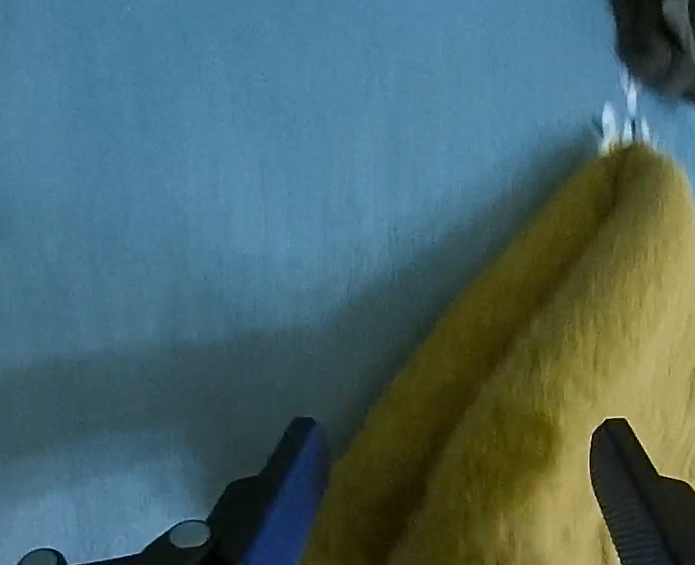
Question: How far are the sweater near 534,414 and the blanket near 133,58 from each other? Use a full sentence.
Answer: The vector from the sweater near 534,414 to the blanket near 133,58 has a length of 14.2 centimetres.

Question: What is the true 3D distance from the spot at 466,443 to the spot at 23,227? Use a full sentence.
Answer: Taking depth into account, the spot at 466,443 and the spot at 23,227 are 12.6 centimetres apart.

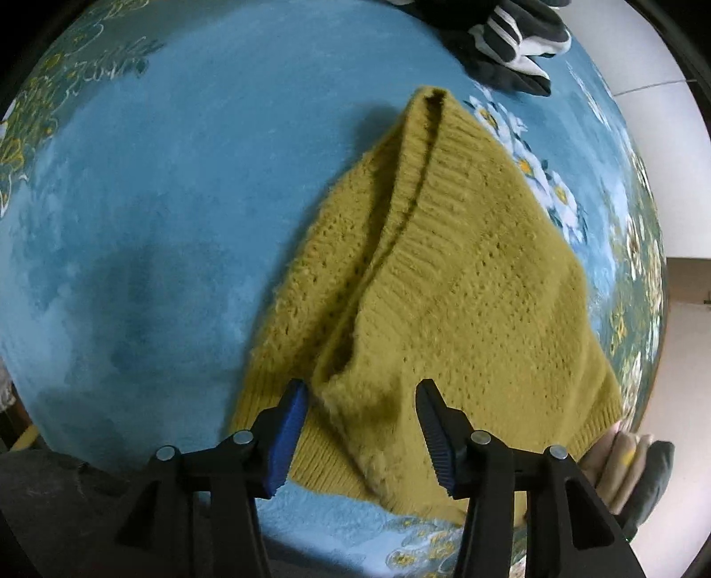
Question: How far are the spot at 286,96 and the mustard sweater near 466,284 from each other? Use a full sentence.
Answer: The vector from the spot at 286,96 to the mustard sweater near 466,284 has a length of 16.7 centimetres.

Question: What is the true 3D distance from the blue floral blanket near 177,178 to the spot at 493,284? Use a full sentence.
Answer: Taking depth into account, the blue floral blanket near 177,178 and the spot at 493,284 are 19.8 centimetres apart.

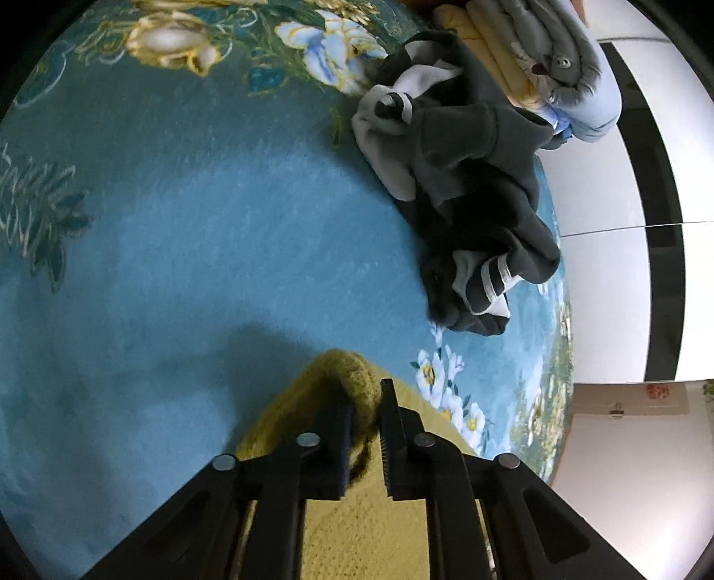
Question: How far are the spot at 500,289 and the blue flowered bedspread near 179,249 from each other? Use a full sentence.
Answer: The vector from the spot at 500,289 to the blue flowered bedspread near 179,249 has a length of 24.7 centimetres.

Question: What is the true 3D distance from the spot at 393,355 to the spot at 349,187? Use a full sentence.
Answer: Taking depth into account, the spot at 393,355 and the spot at 349,187 are 14.8 centimetres apart.

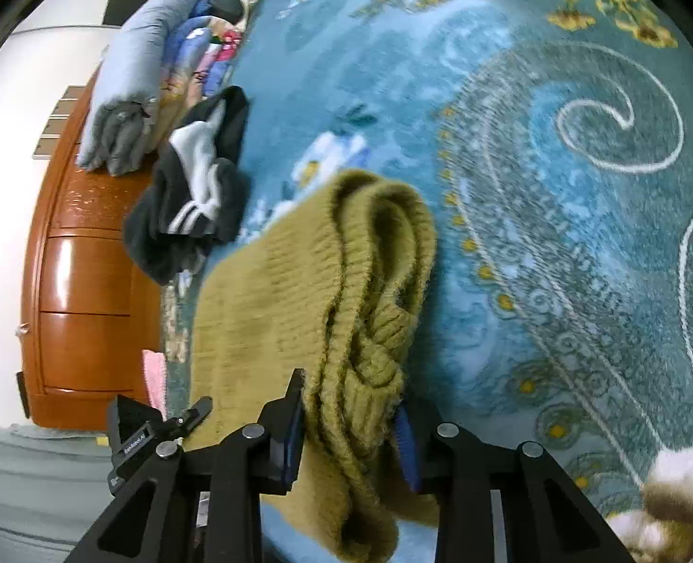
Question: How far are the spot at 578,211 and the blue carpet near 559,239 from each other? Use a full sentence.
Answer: The vector from the spot at 578,211 to the blue carpet near 559,239 has a length of 1.5 centimetres.

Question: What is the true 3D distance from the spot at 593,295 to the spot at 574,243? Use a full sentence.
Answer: Taking depth into account, the spot at 593,295 and the spot at 574,243 are 2.2 centimetres apart.

